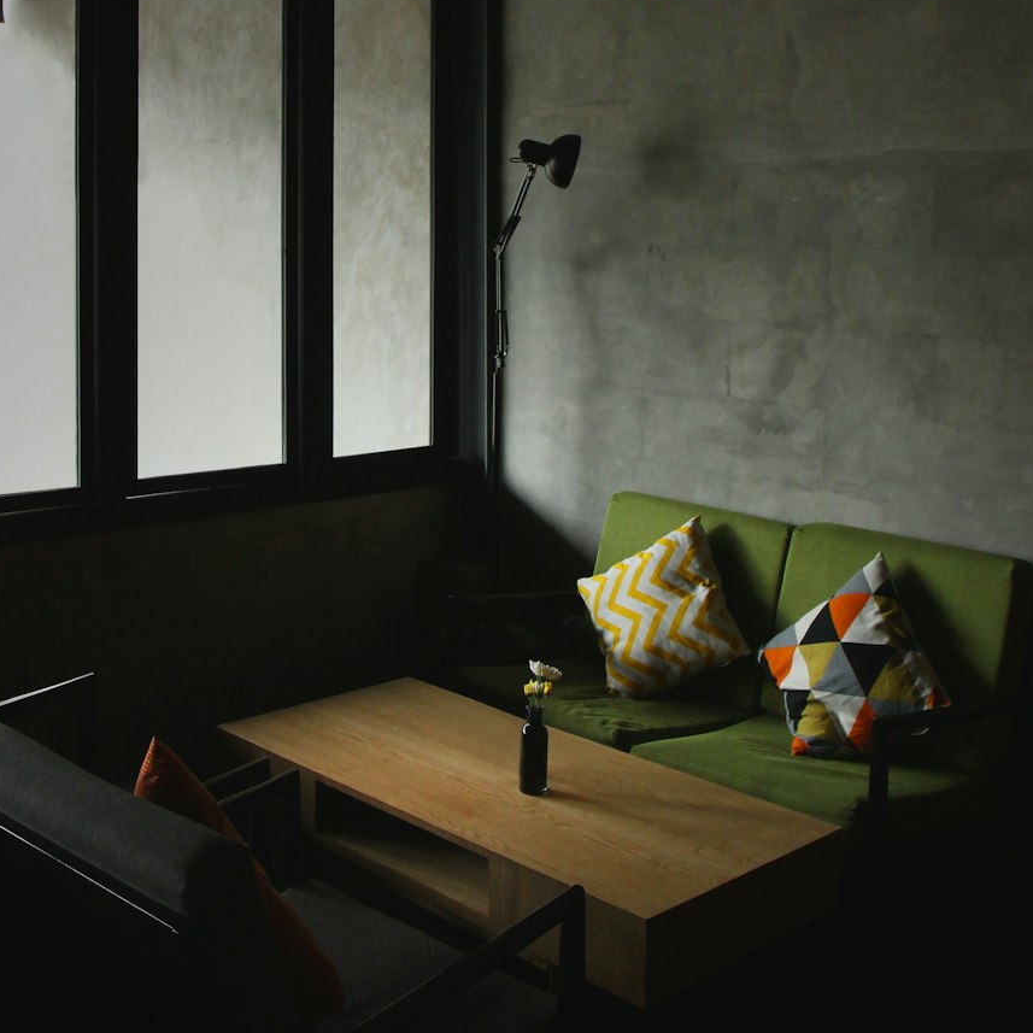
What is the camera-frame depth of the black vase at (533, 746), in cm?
341.4
